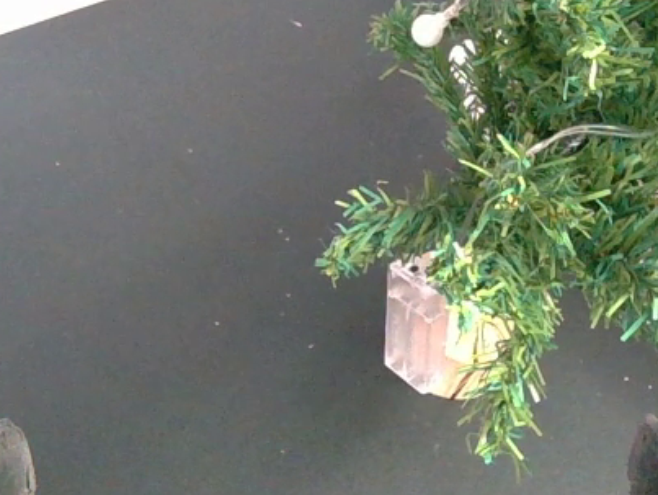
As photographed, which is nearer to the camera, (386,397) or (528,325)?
(528,325)

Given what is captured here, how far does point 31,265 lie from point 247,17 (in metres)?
0.36

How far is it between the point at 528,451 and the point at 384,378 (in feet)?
0.35

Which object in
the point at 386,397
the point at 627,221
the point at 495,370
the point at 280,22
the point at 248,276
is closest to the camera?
the point at 627,221

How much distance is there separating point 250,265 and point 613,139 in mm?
300

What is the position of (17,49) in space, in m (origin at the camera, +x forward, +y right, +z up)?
(0.591, -0.291, 0.184)

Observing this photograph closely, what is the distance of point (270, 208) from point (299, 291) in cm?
8.2

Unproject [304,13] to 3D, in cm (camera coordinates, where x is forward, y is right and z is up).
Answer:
(69.9, -2.7, 25.6)

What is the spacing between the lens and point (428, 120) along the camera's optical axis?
62.0cm

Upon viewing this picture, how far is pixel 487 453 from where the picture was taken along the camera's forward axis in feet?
0.99

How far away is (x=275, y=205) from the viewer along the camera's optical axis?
52.3 cm

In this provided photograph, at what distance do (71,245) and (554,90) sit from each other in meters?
0.36

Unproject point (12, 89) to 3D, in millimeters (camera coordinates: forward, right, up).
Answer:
(558, -279, 139)

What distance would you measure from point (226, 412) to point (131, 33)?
408mm

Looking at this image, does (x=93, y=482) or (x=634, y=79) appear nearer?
(x=634, y=79)

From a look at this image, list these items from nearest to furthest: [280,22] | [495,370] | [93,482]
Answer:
1. [495,370]
2. [93,482]
3. [280,22]

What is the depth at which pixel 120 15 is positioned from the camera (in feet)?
2.12

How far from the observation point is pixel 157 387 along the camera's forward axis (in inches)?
16.27

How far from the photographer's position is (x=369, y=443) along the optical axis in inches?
16.26

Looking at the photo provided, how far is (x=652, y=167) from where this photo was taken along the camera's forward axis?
232 mm

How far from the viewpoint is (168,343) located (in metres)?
0.43

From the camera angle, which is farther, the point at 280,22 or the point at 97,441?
the point at 280,22

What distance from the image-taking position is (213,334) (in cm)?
44.3
